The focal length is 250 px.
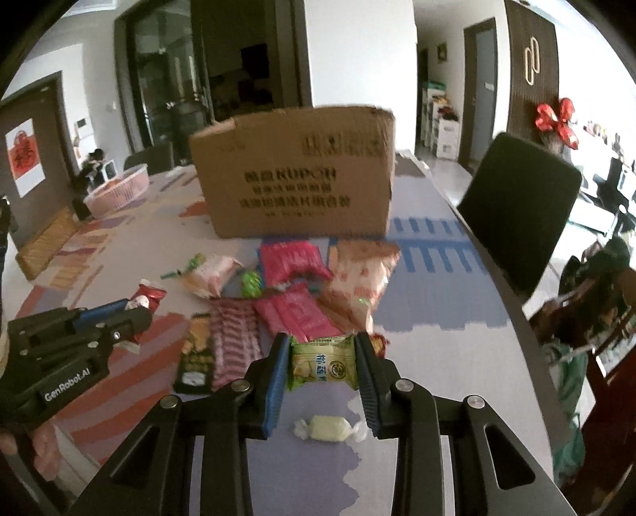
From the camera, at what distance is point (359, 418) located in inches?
5.84

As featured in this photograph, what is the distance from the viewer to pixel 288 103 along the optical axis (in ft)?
4.32

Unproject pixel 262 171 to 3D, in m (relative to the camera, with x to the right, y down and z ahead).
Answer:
(-0.066, -0.112, 0.248)

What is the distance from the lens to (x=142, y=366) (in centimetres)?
17.8

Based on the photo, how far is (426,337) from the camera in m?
0.19

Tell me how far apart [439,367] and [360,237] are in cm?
18.5

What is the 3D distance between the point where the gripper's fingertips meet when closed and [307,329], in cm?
6.3

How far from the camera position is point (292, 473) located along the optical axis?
0.12m

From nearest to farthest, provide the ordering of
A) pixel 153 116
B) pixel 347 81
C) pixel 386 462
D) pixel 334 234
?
pixel 386 462
pixel 334 234
pixel 347 81
pixel 153 116

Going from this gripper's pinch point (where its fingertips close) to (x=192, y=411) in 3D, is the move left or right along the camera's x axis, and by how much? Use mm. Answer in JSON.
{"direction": "left", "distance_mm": 41}

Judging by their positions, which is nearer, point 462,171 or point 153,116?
point 153,116

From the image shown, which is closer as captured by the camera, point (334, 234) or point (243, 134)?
point (243, 134)

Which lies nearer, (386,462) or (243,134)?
(386,462)

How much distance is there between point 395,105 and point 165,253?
1383 mm

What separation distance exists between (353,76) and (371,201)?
126.7cm

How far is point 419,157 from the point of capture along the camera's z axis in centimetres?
298.2

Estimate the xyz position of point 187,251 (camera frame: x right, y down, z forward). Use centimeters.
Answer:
(-19.2, -3.1, 31.2)

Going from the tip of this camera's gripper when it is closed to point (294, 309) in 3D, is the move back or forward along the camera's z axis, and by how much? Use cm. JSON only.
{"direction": "forward", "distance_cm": 7.6}

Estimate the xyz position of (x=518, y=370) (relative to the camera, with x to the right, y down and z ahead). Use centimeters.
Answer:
(17.2, 8.5, 15.1)

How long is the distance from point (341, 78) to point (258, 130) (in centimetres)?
126.0

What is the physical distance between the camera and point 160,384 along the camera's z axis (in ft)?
0.55

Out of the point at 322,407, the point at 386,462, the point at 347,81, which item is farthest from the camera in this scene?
the point at 347,81

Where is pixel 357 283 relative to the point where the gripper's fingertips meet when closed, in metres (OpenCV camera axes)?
(0.027, -0.028, 0.064)

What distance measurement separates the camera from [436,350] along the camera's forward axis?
0.18 metres

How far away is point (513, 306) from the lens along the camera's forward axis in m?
0.20

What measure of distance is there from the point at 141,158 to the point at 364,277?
3.686 ft

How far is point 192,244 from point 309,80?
1.28 metres
